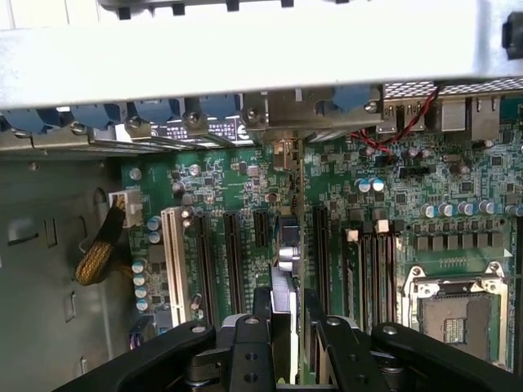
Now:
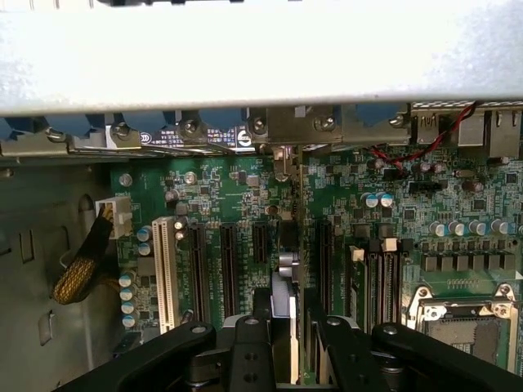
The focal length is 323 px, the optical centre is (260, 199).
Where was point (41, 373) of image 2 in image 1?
[67, 347]
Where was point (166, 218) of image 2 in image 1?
[173, 208]
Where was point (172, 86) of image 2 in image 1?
[177, 80]
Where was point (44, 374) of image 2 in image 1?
[69, 348]
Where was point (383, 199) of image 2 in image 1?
[375, 184]
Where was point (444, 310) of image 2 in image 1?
[437, 288]
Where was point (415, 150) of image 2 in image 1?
[404, 137]
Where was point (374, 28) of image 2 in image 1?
[332, 28]
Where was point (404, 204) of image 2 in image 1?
[395, 188]
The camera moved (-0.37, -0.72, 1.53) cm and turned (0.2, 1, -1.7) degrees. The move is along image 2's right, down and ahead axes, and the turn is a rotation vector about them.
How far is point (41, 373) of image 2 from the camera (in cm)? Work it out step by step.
Match in image 1: (67, 347)
Lens distortion: small
Without the rotation = (67, 347) rotated by (-0.2, -1, 1.7) degrees = (55, 344)
Parallax in y = 344 - 373 = -29 px
Pixels from centre = 344 - 199 = 145 px
Depth = (focal length · move down - pixels from centre · move ahead) / parallax = (323 · (-0.72) - 145 · 1.53) / (-29) = (-232.56 - 221.85) / (-29) = -454.41 / (-29) = 15.7 cm
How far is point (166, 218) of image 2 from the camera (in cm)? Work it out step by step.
Match in image 1: (173, 208)
Lens distortion: small
Without the rotation = (173, 208) rotated by (-0.2, -1, 1.7) degrees = (167, 206)
Parallax in y = 206 - 218 = -12 px
Pixels from centre = 206 - 199 = 7 px
Depth = (focal length · move down - pixels from centre · move ahead) / parallax = (323 · (-0.72) - 7 · 1.53) / (-12) = (-232.56 - 10.71) / (-12) = -243.27 / (-12) = 20.3 cm
